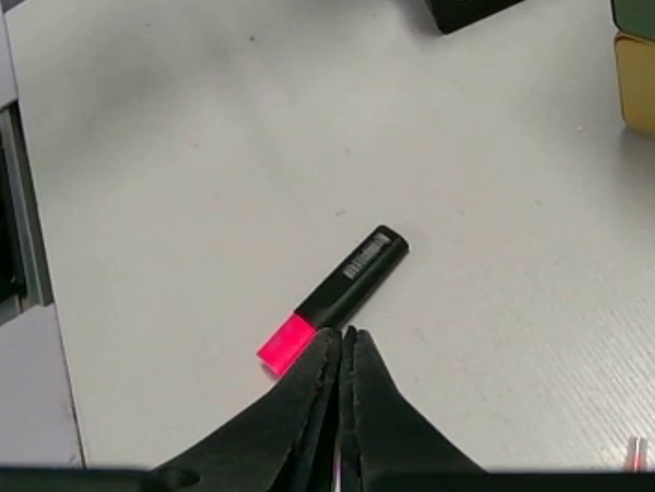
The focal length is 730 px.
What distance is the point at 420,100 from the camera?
479 millimetres

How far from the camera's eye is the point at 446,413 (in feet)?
1.19

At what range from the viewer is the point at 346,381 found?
112mm

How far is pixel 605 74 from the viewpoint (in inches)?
17.00

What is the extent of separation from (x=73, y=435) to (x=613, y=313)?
0.32 m

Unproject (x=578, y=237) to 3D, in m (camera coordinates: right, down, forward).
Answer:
(0.136, -0.005, 0.384)

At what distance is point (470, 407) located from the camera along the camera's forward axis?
1.178ft

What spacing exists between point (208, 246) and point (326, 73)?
154mm

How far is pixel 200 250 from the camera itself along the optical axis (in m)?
0.48

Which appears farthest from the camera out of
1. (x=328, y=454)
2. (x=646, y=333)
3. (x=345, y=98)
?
(x=345, y=98)

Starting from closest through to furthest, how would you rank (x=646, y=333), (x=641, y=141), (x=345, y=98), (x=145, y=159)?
(x=646, y=333)
(x=641, y=141)
(x=345, y=98)
(x=145, y=159)

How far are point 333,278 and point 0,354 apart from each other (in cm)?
24.9

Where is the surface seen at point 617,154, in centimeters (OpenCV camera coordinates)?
(16.4, -5.2, 40.1)

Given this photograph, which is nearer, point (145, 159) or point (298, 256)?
point (298, 256)

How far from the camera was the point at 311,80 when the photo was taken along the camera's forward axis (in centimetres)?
52.9

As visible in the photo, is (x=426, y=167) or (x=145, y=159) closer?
(x=426, y=167)

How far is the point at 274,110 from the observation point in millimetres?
528

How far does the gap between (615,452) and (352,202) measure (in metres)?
0.22

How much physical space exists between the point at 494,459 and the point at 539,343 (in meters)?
0.06

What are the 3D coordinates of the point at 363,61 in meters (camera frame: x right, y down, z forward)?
(0.026, -0.131, 0.519)

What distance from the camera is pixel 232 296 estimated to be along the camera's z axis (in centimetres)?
45.5

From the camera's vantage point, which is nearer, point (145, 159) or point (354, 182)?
point (354, 182)

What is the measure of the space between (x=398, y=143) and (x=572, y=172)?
11.4 cm
